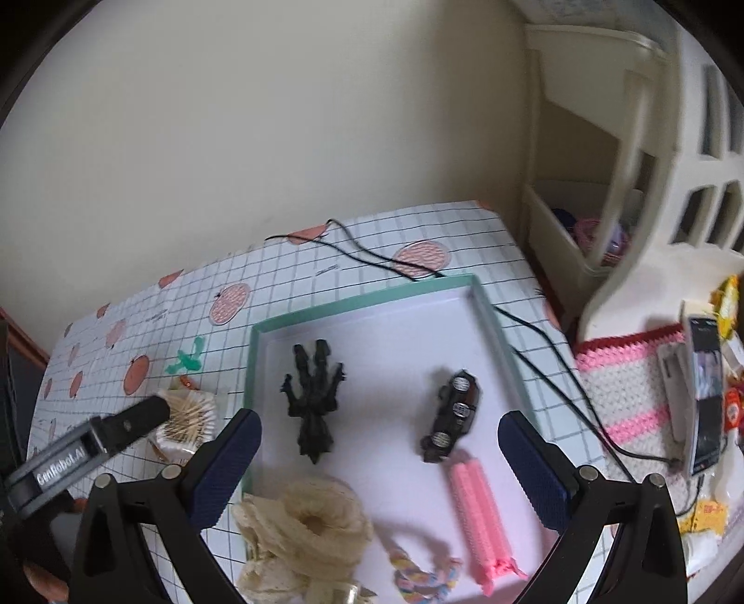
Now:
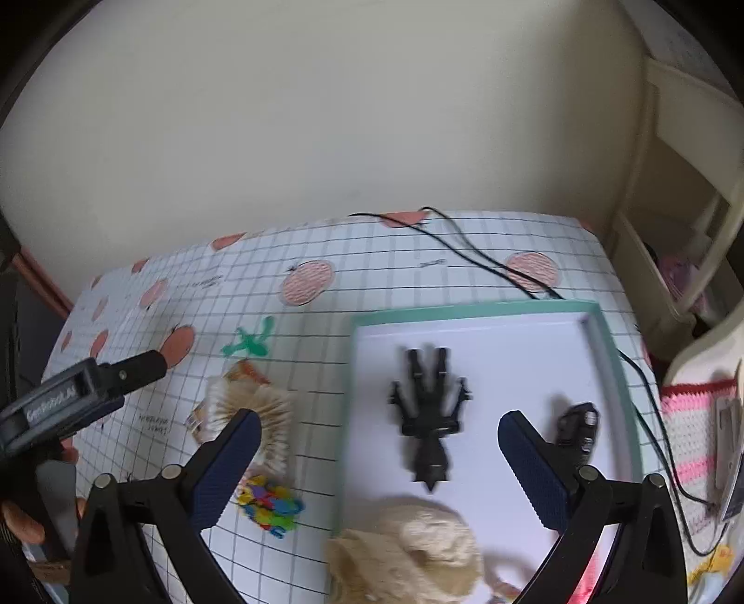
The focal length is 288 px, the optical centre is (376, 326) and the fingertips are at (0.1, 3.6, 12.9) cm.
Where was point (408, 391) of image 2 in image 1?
[295, 380]
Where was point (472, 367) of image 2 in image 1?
[355, 353]
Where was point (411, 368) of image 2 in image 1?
[296, 360]
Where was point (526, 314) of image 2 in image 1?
[406, 298]
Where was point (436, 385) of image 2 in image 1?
[317, 372]
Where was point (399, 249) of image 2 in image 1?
[300, 263]
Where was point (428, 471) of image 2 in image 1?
[311, 445]
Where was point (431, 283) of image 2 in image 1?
[325, 287]
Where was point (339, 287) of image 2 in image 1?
[252, 304]
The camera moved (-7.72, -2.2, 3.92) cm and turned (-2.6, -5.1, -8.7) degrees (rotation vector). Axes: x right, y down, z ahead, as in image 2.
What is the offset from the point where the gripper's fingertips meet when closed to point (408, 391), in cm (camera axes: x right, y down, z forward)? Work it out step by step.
In image 1: (295, 380)
Lens distortion: small
With the camera's turn undone = (295, 380) rotated by (2.6, 5.1, 8.7) degrees = (316, 355)
Shift in x = 316 − 408 = -92 px
Pixels from centre = 316 − 376 = -60 px
Depth = (focal length × move right − pixels from centre × move ahead) ÷ shift = (288 × (-7.72) − (-60) × 3.92) ÷ (-92) = (-2223.36 − (-235.2)) ÷ (-92) = -1988.16 ÷ (-92) = 21.6 cm
Right of the camera ≈ 2.5 cm
Down from the camera ≈ 5.0 cm
From the fingertips = (right, down, depth) − fingertips = (2.5, 5.0, 21.6) − (0.1, 3.6, 12.9) = (2.4, 1.4, 8.7) cm
Would the fingertips close on that exact spot? no
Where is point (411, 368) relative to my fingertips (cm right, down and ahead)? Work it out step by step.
In image 1: (296, 360)
Lens distortion: small
With the camera's turn undone = (296, 360) rotated by (2.6, 5.1, 8.7) degrees = (320, 336)
Shift in x = 320 − 411 = -91 px
Pixels from centre = 320 − 376 = -56 px
Depth = (focal length × move right − pixels from centre × move ahead) ÷ shift = (288 × (-7.72) − (-56) × 3.92) ÷ (-91) = (-2223.36 − (-219.52)) ÷ (-91) = -2003.84 ÷ (-91) = 22.0 cm
Right of the camera = (x − centre x) × depth ÷ focal length = (411 − 376) × 22.0 ÷ 288 = 2.7 cm
Down from the camera = (y − centre y) × depth ÷ focal length = (368 − 326) × 22.0 ÷ 288 = 3.2 cm
From the fingertips = (right, down, depth) − fingertips = (2.7, 3.2, 22.0) − (0.1, 3.6, 12.9) = (2.6, -0.4, 9.1) cm
Would the fingertips close on that exact spot? no
